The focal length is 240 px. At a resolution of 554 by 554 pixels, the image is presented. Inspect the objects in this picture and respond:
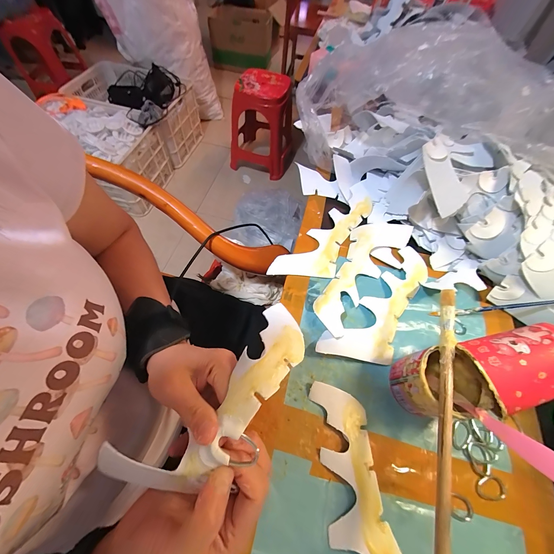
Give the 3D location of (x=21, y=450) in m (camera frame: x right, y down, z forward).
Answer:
(-0.162, 0.110, 0.155)

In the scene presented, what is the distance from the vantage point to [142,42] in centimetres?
116.6

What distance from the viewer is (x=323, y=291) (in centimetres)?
33.7

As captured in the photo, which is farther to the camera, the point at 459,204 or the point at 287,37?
the point at 287,37

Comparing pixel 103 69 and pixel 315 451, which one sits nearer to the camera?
pixel 315 451

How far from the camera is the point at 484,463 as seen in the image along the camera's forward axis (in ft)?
0.825

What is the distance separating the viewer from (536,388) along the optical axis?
19.3cm

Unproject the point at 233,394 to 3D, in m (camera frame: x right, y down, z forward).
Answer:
(-0.033, 0.089, 0.185)

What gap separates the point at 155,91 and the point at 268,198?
771 mm

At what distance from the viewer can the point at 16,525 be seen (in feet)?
0.491

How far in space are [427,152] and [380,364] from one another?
27.0cm

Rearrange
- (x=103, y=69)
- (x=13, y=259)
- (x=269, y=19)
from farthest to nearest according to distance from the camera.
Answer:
1. (x=269, y=19)
2. (x=103, y=69)
3. (x=13, y=259)

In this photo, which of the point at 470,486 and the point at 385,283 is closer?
the point at 470,486

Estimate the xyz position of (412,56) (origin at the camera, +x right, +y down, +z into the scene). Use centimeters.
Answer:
(17.0, -27.6, 30.7)

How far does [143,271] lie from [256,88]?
1.205 metres

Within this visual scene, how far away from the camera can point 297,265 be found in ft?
1.181

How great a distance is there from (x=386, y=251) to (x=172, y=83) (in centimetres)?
143.5

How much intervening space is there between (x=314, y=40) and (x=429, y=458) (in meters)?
1.997

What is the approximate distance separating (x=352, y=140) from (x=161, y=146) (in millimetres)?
1167

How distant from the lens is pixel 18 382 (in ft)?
0.513

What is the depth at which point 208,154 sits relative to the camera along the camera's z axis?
1564 millimetres

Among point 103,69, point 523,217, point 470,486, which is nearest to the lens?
point 470,486

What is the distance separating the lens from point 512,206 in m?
0.289
